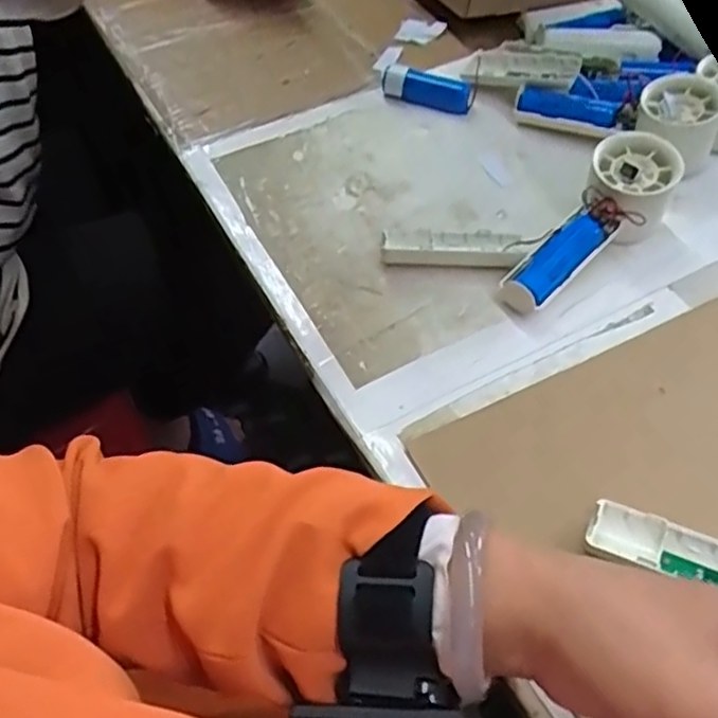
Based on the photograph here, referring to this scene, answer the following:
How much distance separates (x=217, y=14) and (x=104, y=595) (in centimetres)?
57.9

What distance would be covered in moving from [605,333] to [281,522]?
0.900ft

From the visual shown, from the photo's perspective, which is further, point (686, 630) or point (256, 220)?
point (256, 220)

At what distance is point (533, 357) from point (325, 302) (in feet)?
0.454

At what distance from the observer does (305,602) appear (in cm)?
26.4

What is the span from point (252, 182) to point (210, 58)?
6.48 inches

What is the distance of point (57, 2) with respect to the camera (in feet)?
1.236

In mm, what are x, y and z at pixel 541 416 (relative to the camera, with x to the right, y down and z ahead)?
(106, 34, 410)

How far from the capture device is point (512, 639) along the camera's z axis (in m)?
0.248

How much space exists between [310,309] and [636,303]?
216mm

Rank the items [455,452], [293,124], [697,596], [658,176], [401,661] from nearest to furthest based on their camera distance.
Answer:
1. [697,596]
2. [401,661]
3. [455,452]
4. [658,176]
5. [293,124]

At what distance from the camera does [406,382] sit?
0.429 metres

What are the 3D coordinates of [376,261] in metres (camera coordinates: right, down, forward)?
(0.012, -0.068, 0.486)

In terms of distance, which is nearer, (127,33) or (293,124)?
(293,124)

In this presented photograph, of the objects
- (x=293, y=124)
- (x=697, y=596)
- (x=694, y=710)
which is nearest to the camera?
(x=694, y=710)

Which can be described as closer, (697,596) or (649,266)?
(697,596)

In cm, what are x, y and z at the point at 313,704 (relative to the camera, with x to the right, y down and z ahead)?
(-1.7, 13.4, 27.2)

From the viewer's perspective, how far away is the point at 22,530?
0.894ft

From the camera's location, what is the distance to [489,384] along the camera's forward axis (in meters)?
0.427

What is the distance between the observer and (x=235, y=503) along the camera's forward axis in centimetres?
28.0

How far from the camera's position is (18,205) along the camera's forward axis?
1.899 ft

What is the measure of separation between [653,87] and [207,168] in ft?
1.115

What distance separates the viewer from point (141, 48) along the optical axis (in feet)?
2.113
